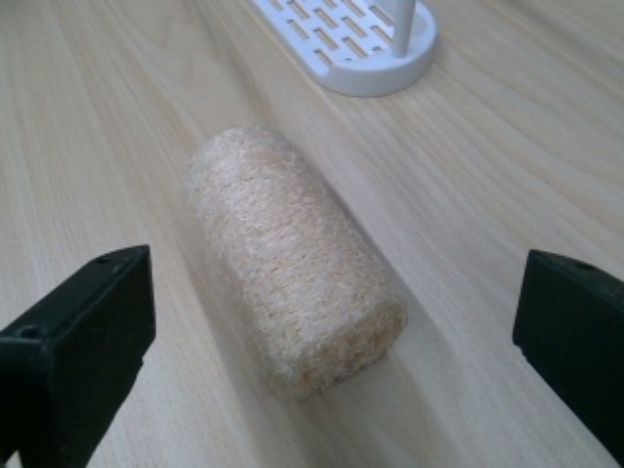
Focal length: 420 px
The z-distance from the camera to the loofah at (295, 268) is 0.114 m.
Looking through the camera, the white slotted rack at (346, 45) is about 0.227 m away.
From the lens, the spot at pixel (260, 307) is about 0.114 m away.
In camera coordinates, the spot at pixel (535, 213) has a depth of 0.175 m.
